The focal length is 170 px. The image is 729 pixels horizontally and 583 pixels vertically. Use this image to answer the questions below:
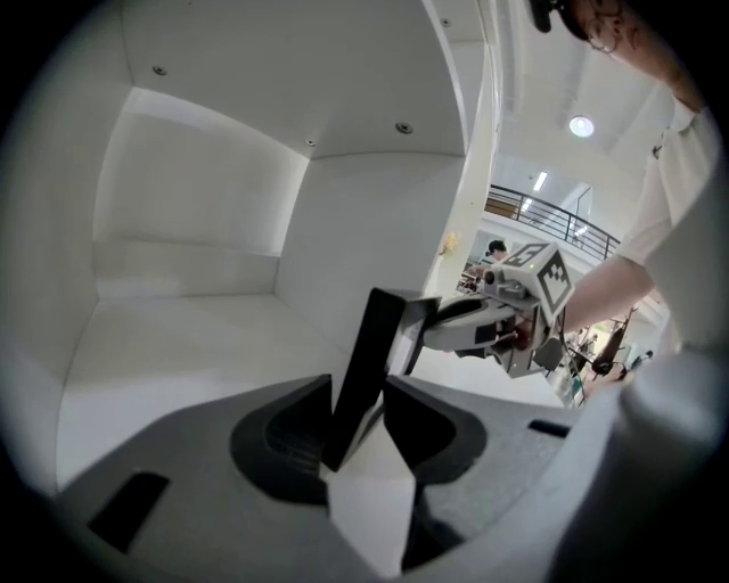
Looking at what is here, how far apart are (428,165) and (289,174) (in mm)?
211

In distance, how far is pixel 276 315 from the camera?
0.709ft

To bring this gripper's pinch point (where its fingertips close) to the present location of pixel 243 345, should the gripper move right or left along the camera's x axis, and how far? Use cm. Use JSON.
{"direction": "left", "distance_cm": 12.6}

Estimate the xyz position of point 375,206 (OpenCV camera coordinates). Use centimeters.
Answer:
(1.2, -8.7, 16.7)

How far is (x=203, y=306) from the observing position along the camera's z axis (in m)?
0.163

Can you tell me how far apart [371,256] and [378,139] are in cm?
12.0

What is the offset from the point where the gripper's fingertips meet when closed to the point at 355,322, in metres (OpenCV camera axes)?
(-0.017, -0.019, 0.075)

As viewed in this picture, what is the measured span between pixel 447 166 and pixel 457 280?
28.00 inches

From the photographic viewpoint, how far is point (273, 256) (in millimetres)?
256

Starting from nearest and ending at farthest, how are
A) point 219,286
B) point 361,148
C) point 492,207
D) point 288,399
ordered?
1. point 288,399
2. point 361,148
3. point 219,286
4. point 492,207

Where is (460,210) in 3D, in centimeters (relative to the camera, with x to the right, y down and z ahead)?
(45.3, -38.0, 69.9)

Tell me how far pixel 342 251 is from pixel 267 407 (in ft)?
0.537

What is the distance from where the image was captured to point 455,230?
72.4 centimetres

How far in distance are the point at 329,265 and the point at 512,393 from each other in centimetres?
38.6

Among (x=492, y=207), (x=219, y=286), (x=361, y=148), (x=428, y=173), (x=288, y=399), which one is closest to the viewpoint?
(x=288, y=399)

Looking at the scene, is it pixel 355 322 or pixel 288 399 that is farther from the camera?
pixel 355 322

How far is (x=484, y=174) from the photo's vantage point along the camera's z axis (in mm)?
419

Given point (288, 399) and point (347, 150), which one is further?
point (347, 150)

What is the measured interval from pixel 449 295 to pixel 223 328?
2.689 feet

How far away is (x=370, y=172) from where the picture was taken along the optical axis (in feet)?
0.548

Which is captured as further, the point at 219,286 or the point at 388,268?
the point at 219,286

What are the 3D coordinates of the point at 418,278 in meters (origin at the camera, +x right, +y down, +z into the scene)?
(0.049, -0.011, 0.148)

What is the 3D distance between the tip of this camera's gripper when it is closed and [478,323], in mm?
111

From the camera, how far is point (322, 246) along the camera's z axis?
0.682 feet

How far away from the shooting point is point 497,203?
132.99 inches

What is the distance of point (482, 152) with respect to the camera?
32.9 centimetres

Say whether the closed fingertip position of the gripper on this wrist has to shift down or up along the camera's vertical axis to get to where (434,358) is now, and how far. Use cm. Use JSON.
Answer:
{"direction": "down", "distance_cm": 6.6}
